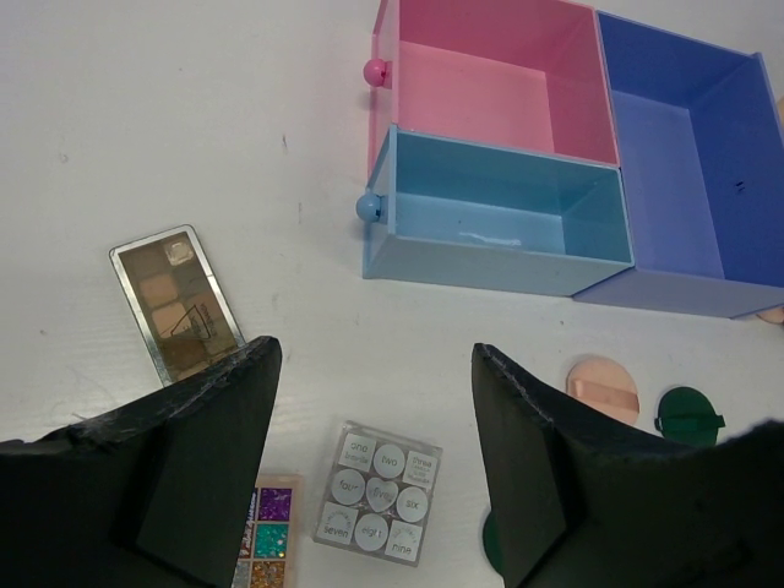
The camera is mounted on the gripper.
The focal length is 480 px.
Reading the image from left to right, which do you come to first, the little grey grid palette at (376, 505) or the bronze palette at (189, 330)? Answer in JSON.
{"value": "the bronze palette"}
Turning the photo upside down by flipping it top to bottom, on which side would the glitter palette at (265, 564) appear, right or left? Answer in JSON.
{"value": "left"}
One person says the bronze palette at (189, 330) is left of the little grey grid palette at (376, 505) in the camera view; another says right. Which word did the correct person use: left or right? Answer in JSON.
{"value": "left"}
After giving the photo a quarter turn to the left, is the gripper above or below the glitter palette at (265, 564)? Answer in JSON.
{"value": "above"}
Compared with the glitter palette at (265, 564), does the bronze palette at (189, 330) have more room between it and the photo's bottom edge? Answer in JSON.
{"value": "yes"}
